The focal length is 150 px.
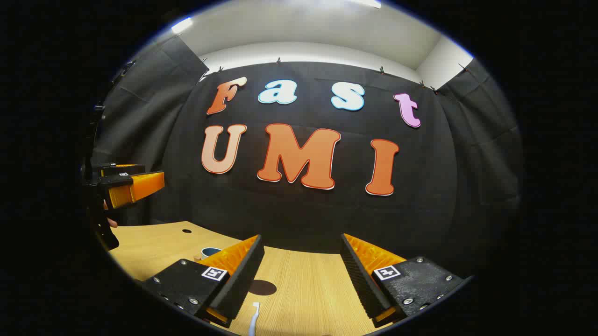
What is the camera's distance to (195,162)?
785 millimetres

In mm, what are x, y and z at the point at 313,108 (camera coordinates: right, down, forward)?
(65, -381, 722)

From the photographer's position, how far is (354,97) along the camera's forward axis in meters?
0.704

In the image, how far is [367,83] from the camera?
2.330 ft

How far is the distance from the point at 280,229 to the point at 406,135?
86.4 centimetres

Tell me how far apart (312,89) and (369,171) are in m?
0.606

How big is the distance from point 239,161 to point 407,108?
1.037 metres

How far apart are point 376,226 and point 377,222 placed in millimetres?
25

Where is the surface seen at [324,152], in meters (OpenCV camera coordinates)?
(0.108, -0.099, 0.676)

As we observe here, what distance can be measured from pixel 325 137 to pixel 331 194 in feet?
0.990

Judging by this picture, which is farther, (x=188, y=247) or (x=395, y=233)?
(x=395, y=233)

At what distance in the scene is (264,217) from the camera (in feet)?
2.319

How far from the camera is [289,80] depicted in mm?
780

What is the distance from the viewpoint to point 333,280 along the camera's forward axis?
40.5 cm

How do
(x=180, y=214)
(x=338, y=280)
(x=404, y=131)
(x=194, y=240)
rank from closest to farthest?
(x=338, y=280), (x=194, y=240), (x=404, y=131), (x=180, y=214)

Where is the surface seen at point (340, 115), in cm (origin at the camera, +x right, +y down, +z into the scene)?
(20.1, -32.2, 69.6)

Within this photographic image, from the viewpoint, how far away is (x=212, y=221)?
73.6 cm

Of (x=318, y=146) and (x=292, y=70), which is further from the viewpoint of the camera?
(x=292, y=70)

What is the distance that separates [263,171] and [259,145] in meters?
0.149

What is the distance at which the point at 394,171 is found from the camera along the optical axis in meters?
0.623

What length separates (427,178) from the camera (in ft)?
1.925

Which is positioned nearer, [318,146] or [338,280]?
[338,280]

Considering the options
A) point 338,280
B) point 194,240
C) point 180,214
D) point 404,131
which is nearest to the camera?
point 338,280
